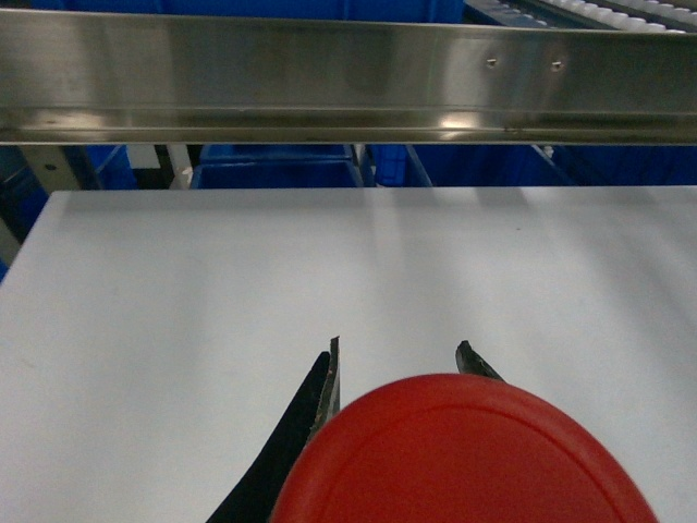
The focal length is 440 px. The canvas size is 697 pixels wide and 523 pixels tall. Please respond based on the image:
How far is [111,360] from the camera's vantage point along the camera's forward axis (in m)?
0.332

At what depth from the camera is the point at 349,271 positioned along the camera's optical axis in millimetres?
402

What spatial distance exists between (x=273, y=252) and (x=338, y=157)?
0.655 m

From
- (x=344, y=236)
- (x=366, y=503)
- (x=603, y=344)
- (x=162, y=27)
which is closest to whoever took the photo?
(x=366, y=503)

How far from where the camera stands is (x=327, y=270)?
0.402 metres

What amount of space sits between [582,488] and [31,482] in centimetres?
33.5

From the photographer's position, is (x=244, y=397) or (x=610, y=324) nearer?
(x=244, y=397)

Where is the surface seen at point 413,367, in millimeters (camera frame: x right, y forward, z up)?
(40, 342, -72)

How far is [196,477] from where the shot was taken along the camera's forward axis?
0.282m

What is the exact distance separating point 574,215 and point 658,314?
0.134 meters

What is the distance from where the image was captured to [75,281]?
0.377 meters

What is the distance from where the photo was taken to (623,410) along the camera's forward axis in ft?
1.080

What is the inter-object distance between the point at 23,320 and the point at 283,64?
287mm

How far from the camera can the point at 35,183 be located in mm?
592

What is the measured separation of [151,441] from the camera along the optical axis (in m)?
0.295

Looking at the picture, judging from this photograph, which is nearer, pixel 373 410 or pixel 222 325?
pixel 373 410

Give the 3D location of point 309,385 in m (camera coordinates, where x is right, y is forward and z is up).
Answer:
(-0.010, 0.086, -0.021)

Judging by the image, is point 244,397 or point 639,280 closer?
point 244,397

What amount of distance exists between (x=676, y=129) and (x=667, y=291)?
160mm

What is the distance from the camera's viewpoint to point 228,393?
31.9 cm

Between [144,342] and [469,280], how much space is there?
0.278m

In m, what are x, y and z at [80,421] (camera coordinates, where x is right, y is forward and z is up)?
(-0.192, 0.302, -0.100)

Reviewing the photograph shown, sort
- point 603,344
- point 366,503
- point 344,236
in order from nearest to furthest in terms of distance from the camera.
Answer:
1. point 366,503
2. point 603,344
3. point 344,236
